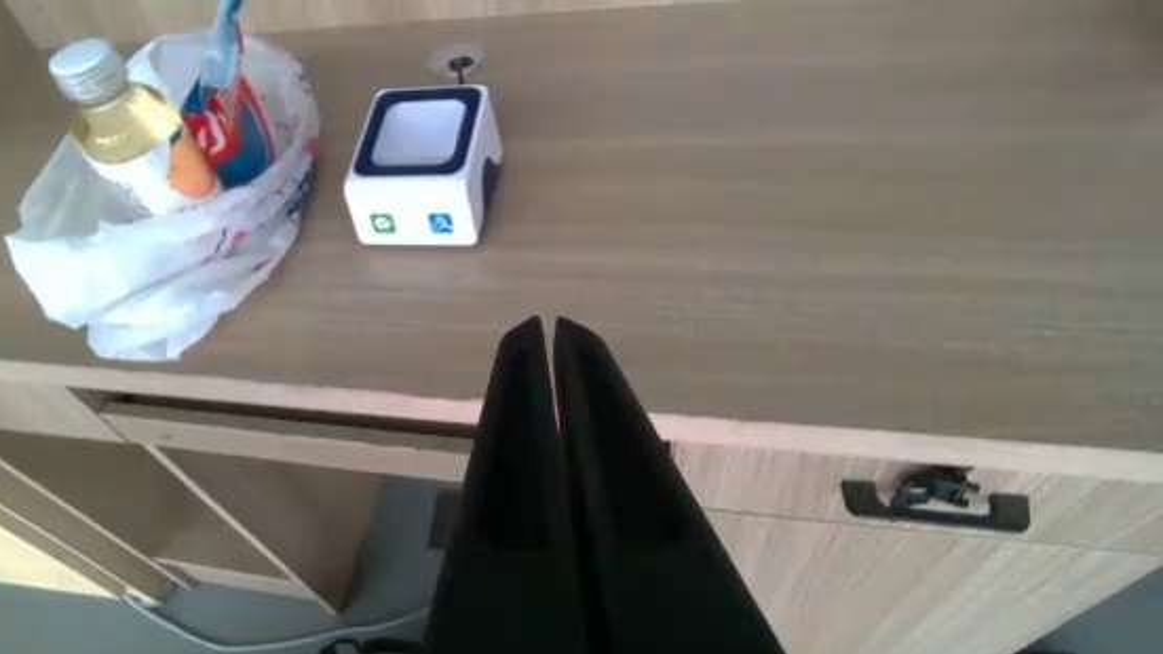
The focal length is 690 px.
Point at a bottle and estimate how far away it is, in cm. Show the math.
Position in the image: (142, 150)
Edge pixels: (87, 155), (168, 101)
Span in pixels = sqrt((168 - 87)^2 + (155 - 101)^2) = 97 px
Physical span: about 6.2 cm
Distance = focal length * physical span / span in pixels = 690 * 6.2 / 97 = 44.1 cm
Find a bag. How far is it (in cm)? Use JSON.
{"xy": [134, 277], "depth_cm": 46.5}
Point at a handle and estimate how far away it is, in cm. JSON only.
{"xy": [1009, 507], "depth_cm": 43.3}
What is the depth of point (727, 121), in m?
0.57
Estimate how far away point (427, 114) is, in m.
0.53
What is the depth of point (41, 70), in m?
0.84
